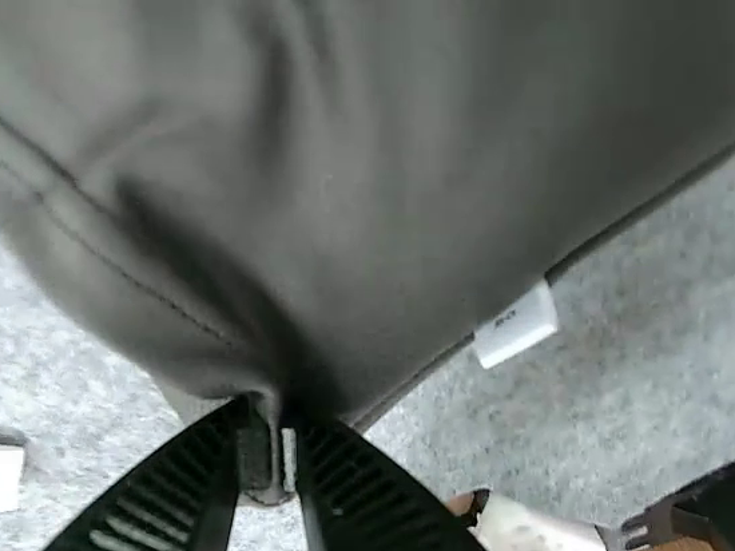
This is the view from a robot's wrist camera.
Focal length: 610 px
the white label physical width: 0.013 m
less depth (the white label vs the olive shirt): the olive shirt
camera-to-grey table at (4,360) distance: 0.172 m
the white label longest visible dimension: 0.026 m
